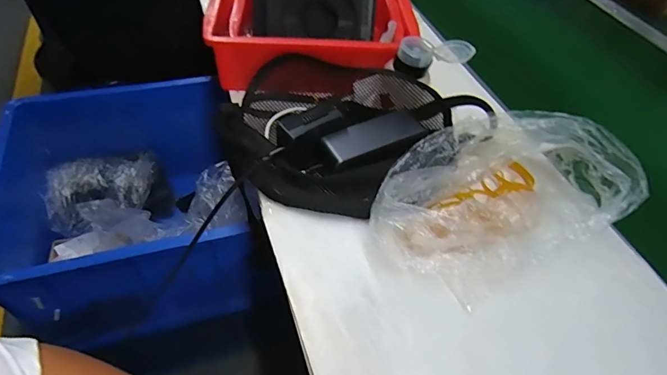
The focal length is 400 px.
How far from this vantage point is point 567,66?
1862 mm

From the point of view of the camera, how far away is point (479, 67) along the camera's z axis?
7.219 ft

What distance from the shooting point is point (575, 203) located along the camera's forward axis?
416 mm

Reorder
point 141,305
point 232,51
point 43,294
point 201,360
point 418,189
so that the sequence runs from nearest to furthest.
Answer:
point 418,189, point 232,51, point 43,294, point 141,305, point 201,360

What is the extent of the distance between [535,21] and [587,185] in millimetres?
1782

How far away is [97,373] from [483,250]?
33.9cm

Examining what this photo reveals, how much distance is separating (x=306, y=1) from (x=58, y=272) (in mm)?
508

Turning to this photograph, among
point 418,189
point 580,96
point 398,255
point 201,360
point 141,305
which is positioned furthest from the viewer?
point 580,96

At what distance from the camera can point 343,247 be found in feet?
1.384

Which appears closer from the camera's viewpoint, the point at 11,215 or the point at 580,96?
the point at 11,215

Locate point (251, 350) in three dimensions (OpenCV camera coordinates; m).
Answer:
(-0.209, 0.416, 1.034)

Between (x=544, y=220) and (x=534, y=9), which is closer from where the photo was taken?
(x=544, y=220)

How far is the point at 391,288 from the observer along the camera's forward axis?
40.8 centimetres

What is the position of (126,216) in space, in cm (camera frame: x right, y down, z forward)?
(-37.6, 5.2, 73.5)

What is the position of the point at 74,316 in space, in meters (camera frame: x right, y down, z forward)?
(-0.423, 0.210, 0.662)

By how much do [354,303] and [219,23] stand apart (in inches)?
16.24

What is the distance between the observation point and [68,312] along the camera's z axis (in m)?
0.653

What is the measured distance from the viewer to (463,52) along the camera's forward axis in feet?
1.573

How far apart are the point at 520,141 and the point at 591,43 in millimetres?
1682

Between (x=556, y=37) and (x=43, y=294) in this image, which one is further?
(x=556, y=37)

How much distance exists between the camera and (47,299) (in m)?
0.617

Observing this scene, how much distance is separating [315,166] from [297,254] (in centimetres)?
11.3

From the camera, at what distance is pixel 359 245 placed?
0.423m
